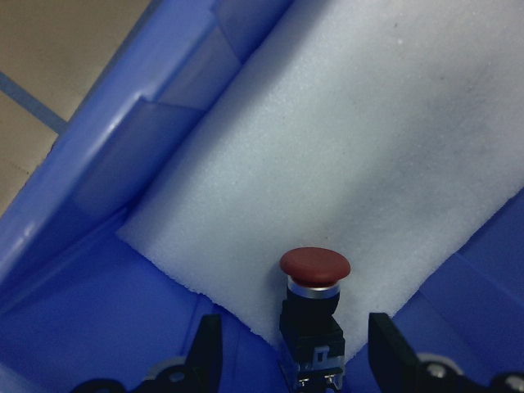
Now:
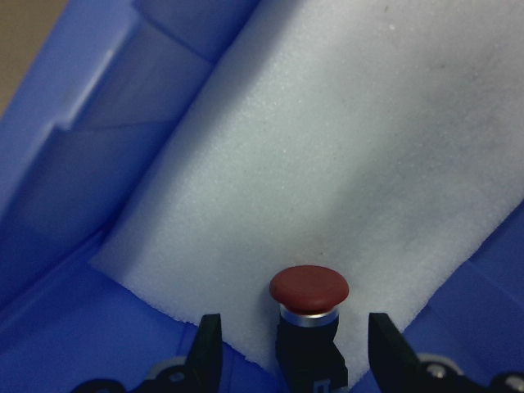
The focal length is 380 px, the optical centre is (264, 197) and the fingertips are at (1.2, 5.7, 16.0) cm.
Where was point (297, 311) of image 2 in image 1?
[303, 284]
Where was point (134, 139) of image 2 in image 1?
[176, 121]
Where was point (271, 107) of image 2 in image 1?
[290, 104]
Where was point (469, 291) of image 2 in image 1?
[456, 279]
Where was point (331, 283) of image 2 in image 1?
[334, 262]
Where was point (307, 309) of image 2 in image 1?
[313, 281]
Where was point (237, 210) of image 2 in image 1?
[253, 194]
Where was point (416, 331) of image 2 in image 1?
[408, 315]
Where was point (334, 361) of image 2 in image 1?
[333, 332]
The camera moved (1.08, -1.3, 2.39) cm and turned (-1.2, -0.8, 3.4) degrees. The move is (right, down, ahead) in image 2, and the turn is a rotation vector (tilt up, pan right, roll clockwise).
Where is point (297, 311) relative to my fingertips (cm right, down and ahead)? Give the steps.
Same point in image 1: (303, 284)
Lens distortion: small
Without the rotation = (303, 284) rotated by (1.2, 0.8, -3.4) degrees = (313, 273)
Parallax in y = 273 - 311 = -38 px
Pixels from centre = 273 - 197 = 76 px
Depth = (focal length * move down - pixels from centre * move ahead) / parallax = (380 * (-1.3) - 76 * 2.39) / (-38) = (-494 - 181.64) / (-38) = -675.64 / (-38) = 17.8 cm
Right of the camera = (x - centre x) * depth / focal length = (297 - 264) * 17.8 / 380 = 1.5 cm
Down from the camera = (y - centre y) * depth / focal length = (311 - 197) * 17.8 / 380 = 5.3 cm
Offset = (right, down, depth) - fingertips = (1.5, 5.3, 17.8) - (1.2, 5.7, 16.0) = (0.3, -0.4, 1.8) cm
Between the fingers? no
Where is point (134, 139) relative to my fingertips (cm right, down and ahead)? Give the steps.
Same point in image 1: (176, 121)
Lens distortion: small
Without the rotation = (176, 121) rotated by (1.2, 0.8, -3.4) degrees = (177, 118)
Parallax in x = 177 - 134 = 43 px
Pixels from centre = 177 - 264 = -87 px
Depth = (focal length * move right - pixels from centre * move ahead) / parallax = (380 * 1.08 - (-87) * 2.39) / 43 = (410.4 - (-207.93)) / 43 = 618.33 / 43 = 14.4 cm
Right of the camera = (x - centre x) * depth / focal length = (134 - 264) * 14.4 / 380 = -4.9 cm
Down from the camera = (y - centre y) * depth / focal length = (139 - 197) * 14.4 / 380 = -2.2 cm
Offset = (right, down, depth) - fingertips = (-4.9, -2.2, 14.4) - (1.2, 5.7, 16.0) = (-6.1, -7.9, -1.6) cm
Between the fingers? no
